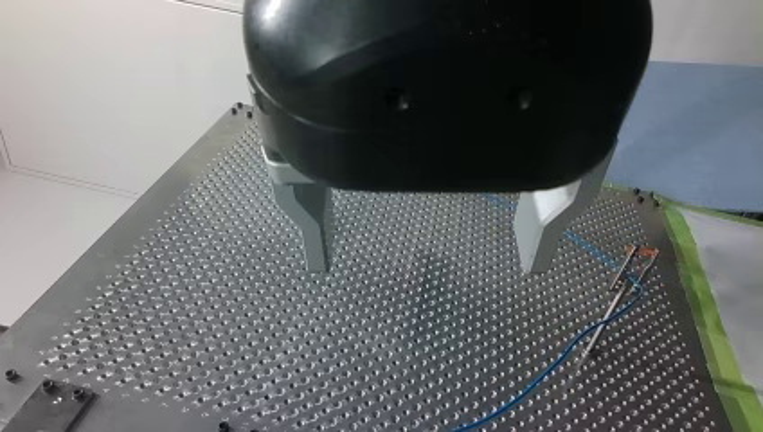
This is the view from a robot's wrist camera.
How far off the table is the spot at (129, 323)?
Its height is 0.0 cm.
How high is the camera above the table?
The camera is at 47.5 cm.
